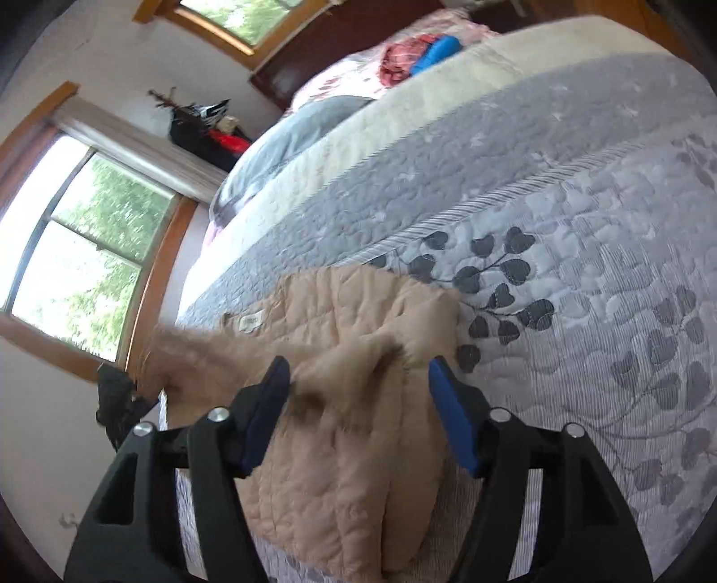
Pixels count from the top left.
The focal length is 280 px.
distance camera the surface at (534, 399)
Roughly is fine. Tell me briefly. Close to 140mm.
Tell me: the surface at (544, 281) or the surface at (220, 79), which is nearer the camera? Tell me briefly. The surface at (544, 281), I think.
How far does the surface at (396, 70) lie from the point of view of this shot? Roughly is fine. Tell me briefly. Approximately 1005mm.
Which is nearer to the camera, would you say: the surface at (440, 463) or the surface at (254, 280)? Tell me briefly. Looks like the surface at (440, 463).
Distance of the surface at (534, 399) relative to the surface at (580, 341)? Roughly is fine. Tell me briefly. Approximately 48mm.
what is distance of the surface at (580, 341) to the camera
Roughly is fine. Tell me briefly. Estimated at 130mm.
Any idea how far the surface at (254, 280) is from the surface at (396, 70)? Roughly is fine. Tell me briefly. Roughly 1257mm.
